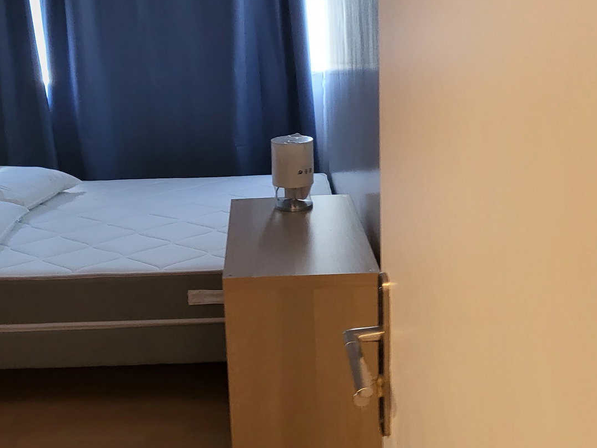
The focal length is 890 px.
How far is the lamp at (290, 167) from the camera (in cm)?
280.2
